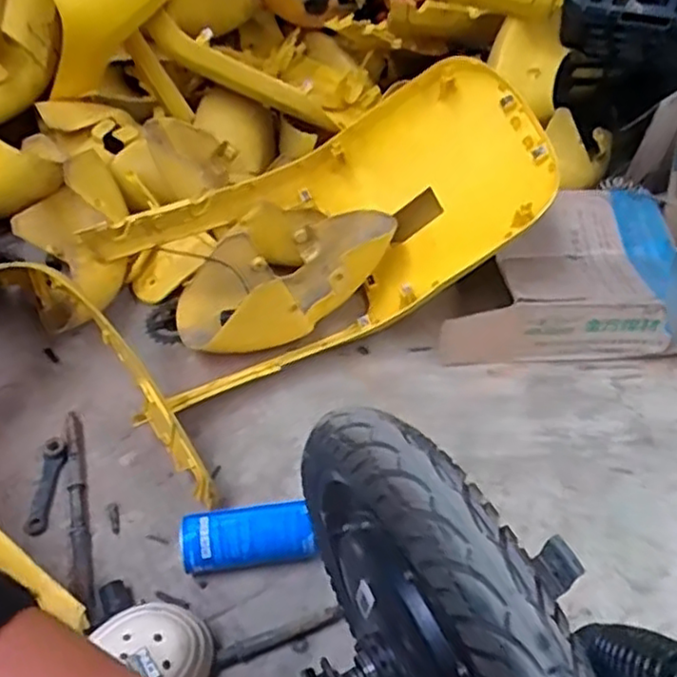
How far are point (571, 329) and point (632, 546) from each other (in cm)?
30.9

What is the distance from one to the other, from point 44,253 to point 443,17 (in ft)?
2.74

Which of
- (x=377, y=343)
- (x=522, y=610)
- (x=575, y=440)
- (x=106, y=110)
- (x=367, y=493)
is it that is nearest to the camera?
(x=522, y=610)

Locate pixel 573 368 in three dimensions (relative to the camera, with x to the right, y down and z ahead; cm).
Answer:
(34.6, 4.4, 101.2)

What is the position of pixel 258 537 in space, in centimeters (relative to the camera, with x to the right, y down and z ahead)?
(-8.9, 22.0, 76.0)

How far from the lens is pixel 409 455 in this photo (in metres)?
0.45

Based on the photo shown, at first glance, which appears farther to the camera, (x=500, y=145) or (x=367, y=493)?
(x=500, y=145)

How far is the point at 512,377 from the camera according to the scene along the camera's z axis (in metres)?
0.99

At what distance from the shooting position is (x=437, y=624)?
466mm

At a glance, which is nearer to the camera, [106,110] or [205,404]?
[205,404]

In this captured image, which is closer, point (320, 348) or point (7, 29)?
point (320, 348)

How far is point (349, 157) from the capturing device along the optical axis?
1.09 meters

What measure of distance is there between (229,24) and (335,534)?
3.588 ft

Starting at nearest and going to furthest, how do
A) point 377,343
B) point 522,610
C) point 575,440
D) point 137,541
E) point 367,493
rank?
1. point 522,610
2. point 367,493
3. point 137,541
4. point 575,440
5. point 377,343

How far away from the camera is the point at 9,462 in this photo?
2.805 feet

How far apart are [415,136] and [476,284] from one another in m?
0.25

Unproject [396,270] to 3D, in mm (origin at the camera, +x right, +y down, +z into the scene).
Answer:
(90, -107, 1079)

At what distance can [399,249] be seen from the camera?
1078 mm

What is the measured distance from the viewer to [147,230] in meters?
0.98

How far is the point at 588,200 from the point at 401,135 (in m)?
0.33

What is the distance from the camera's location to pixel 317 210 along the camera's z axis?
1.13 metres

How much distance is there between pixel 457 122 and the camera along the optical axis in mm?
1024

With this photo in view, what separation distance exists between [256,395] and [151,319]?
0.20 meters
